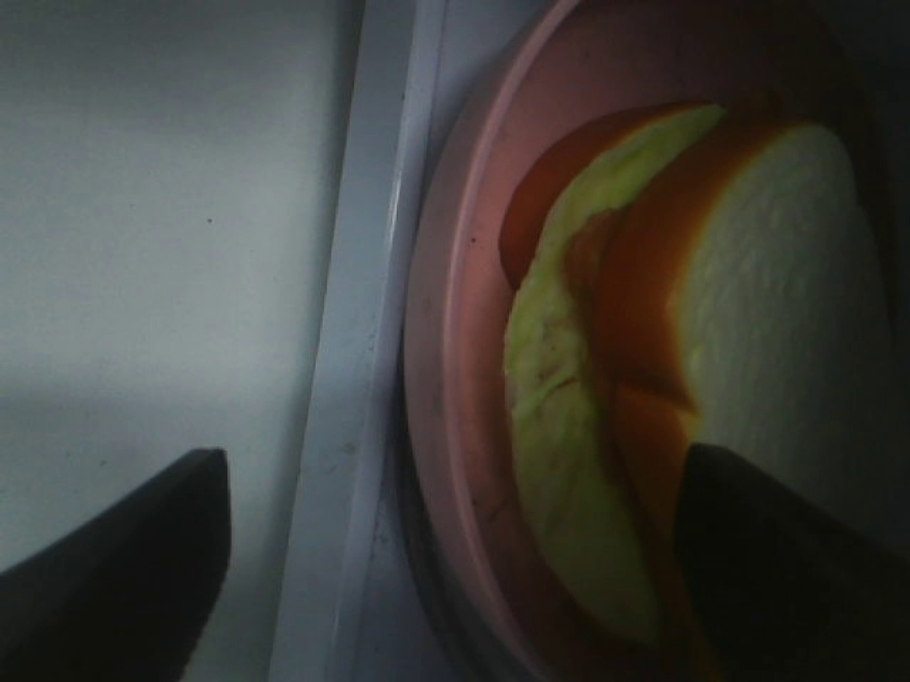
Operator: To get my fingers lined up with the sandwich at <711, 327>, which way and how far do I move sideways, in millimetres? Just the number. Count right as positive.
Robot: 57
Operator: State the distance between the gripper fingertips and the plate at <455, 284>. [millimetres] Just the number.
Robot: 38
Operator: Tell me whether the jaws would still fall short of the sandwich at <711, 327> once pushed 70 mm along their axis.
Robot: no
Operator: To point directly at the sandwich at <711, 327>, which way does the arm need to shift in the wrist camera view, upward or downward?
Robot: up
